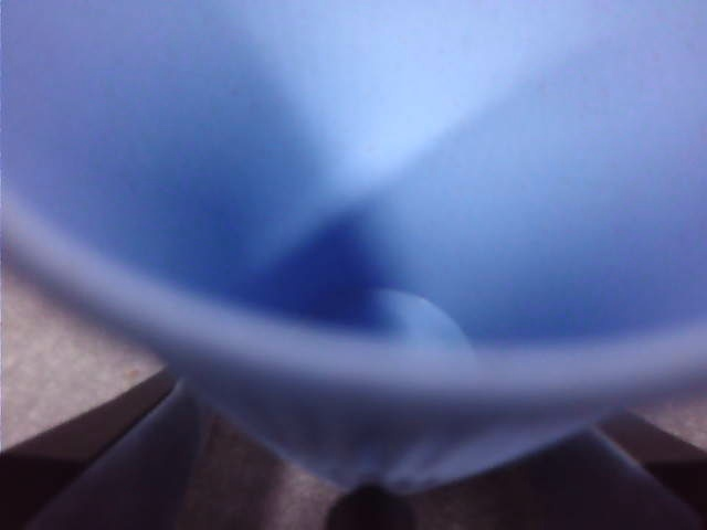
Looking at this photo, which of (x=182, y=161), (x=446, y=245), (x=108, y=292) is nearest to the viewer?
(x=108, y=292)

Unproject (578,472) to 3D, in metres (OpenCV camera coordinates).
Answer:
(0.039, 0.038, 0.090)

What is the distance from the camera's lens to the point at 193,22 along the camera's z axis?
0.081 meters

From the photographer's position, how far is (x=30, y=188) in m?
0.068

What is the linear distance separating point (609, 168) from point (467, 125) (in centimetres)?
2.8

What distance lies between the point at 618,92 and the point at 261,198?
69 mm

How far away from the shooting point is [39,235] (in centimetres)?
6.6

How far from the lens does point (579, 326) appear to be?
83mm

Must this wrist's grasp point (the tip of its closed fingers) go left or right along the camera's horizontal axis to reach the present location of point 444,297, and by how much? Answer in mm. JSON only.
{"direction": "right", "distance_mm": 20}

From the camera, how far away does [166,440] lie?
93 mm

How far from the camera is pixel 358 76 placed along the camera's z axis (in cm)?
9.6

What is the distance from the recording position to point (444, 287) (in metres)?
0.120

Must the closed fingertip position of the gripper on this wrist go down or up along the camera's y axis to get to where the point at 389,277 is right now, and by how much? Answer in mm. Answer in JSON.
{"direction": "up", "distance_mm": 22}

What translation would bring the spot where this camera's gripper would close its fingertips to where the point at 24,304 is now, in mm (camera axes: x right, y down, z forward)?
(-90, -15, 0)

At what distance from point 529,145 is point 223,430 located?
3.64 inches

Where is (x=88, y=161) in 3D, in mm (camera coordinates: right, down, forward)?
(-41, -15, 76)

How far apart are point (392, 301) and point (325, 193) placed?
0.035 metres

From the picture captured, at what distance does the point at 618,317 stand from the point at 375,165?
0.189 feet

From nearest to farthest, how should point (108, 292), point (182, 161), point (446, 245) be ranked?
1. point (108, 292)
2. point (182, 161)
3. point (446, 245)

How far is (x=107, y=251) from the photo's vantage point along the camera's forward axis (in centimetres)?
7.8

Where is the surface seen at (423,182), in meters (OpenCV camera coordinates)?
(0.013, -0.018, 0.108)

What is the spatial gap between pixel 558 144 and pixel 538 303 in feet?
0.095

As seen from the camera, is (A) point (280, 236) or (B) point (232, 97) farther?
(A) point (280, 236)

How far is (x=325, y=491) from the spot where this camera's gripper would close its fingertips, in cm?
3.4

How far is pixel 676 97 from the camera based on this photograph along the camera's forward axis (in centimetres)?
6.9

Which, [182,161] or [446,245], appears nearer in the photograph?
[182,161]

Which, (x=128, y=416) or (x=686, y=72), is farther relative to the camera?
(x=128, y=416)
